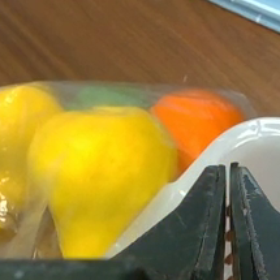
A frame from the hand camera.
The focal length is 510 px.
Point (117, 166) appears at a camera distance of 25 centimeters.
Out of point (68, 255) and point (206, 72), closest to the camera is point (68, 255).
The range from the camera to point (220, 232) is 10 centimeters.
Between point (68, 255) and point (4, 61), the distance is 30 centimeters.
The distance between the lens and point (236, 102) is 37 centimeters.
